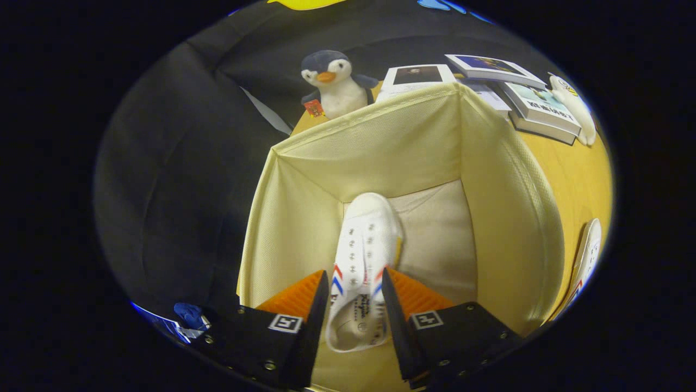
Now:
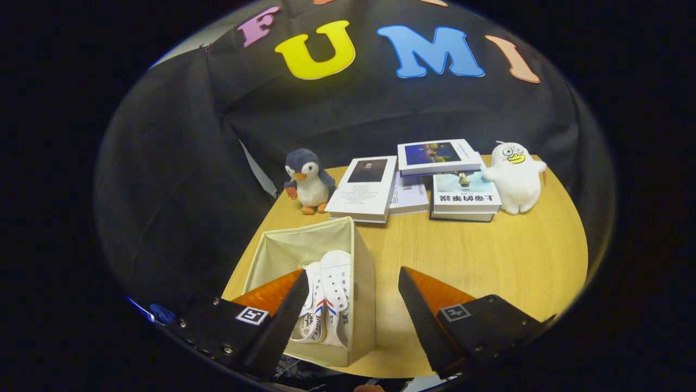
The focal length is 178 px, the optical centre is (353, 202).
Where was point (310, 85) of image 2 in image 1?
[314, 14]
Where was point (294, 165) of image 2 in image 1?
[315, 65]
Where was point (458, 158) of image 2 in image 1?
[521, 73]
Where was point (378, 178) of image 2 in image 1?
[436, 79]
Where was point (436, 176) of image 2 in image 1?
[508, 83]
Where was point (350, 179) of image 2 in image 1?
[396, 82]
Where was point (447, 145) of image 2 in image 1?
[502, 62]
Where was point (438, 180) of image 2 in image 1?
[514, 87]
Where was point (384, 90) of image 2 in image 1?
[408, 11]
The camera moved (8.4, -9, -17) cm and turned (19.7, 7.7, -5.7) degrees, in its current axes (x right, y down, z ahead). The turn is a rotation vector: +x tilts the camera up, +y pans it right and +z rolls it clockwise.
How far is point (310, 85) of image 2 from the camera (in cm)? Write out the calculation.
Same point in image 1: (314, 14)
Lens distortion: too large to triangulate
Depth ≈ 58.9 cm
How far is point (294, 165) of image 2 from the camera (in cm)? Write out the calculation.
Same point in image 1: (315, 65)
Lens distortion: too large to triangulate
Depth ≈ 48.1 cm
